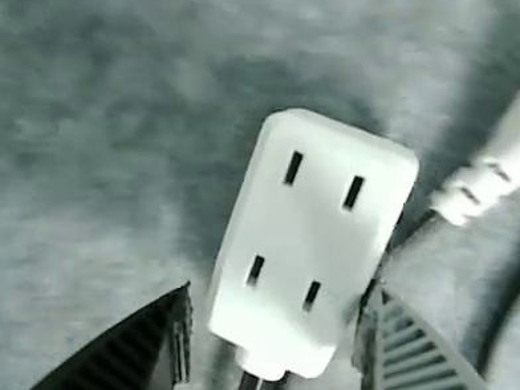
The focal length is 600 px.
(1) 0.05 m: is the white corded block near (x=326, y=185) wider than that?
Solution: No.
(2) How far off is the white corded block near (x=326, y=185) from whoever took this picture? Answer in m. Roughly is fine.
Solution: Approx. 0.12 m.
(3) How long is the white corded block near (x=326, y=185) please? Answer in m. Roughly is fine.
Solution: Approx. 0.06 m.
